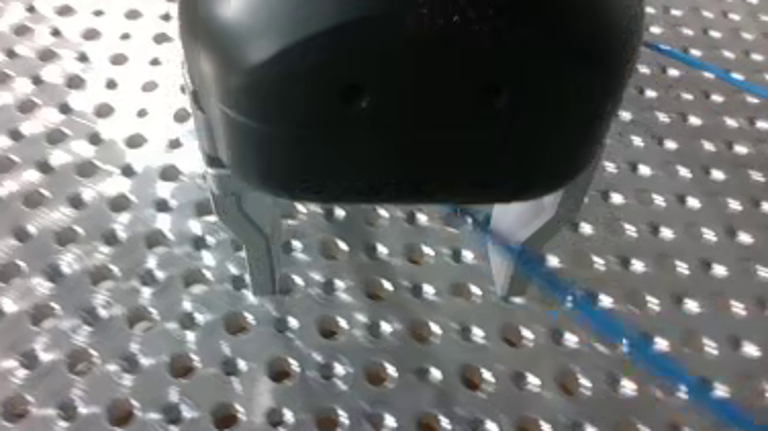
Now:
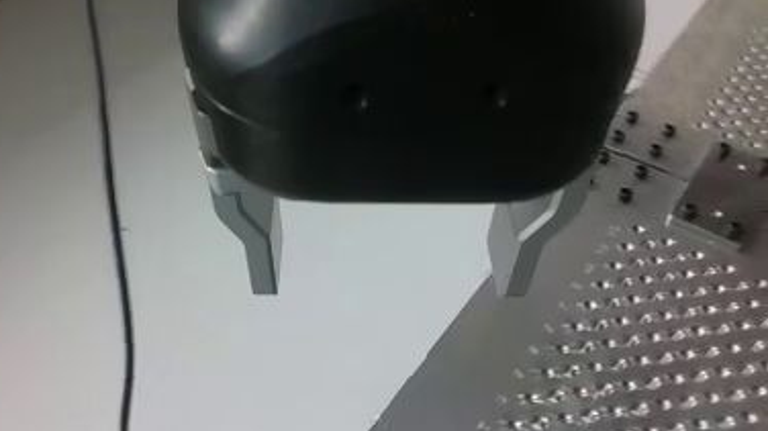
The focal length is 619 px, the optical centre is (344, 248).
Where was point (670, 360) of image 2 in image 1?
out of view
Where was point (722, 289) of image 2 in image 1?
out of view
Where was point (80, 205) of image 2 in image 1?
out of view
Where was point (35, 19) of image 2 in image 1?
out of view
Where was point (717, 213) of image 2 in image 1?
out of view
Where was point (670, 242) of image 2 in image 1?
out of view
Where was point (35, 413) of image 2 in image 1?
out of view
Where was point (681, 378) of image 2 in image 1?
out of view
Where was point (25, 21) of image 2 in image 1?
out of view
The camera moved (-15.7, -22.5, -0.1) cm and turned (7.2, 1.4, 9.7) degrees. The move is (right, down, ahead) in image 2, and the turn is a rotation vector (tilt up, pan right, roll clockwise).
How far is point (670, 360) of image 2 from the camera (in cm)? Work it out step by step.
In image 1: out of view, so can't triangulate
Depth by eye ≈ 36.7 cm
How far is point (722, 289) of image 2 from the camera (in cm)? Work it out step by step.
In image 1: out of view, so can't triangulate
Depth by eye ≈ 39.9 cm
